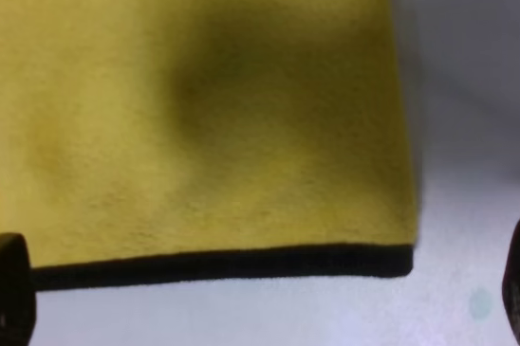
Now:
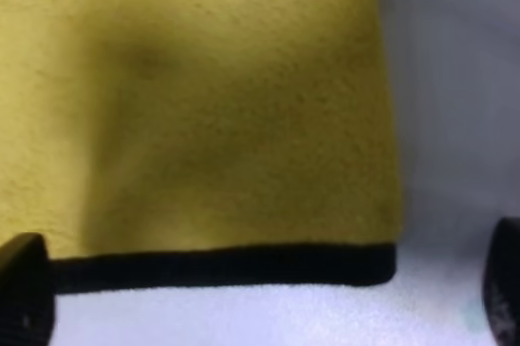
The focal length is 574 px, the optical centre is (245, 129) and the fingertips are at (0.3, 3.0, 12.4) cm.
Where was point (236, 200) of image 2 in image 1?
[282, 203]
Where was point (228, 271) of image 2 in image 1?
[281, 266]
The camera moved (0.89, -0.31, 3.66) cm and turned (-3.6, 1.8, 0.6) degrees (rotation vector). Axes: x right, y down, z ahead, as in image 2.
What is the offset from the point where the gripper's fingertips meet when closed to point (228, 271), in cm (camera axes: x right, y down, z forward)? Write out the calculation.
In image 1: (281, 266)
Lens distortion: small
Without the rotation = (281, 266) rotated by (3.6, -1.8, -0.6) degrees = (264, 228)
Parallax in y = 228 − 271 = -43 px
Pixels from centre = 228 − 129 = 99 px
Depth = (focal length × move down − pixels from centre × move ahead) / parallax = (574 × (-0.31) − 99 × 3.66) / (-43) = (-177.94 − 362.34) / (-43) = -540.28 / (-43) = 12.6 cm
Right of the camera = (x − centre x) × depth / focal length = (228 − 245) × 12.6 / 574 = -0.4 cm
Down from the camera = (y − centre y) × depth / focal length = (271 − 129) × 12.6 / 574 = 3.1 cm
Offset = (right, down, depth) − fingertips = (-0.4, 3.1, 12.6) − (0.3, 3.0, 12.4) = (-0.7, 0.1, 0.2) cm
Would closing now pinch that exact spot? yes
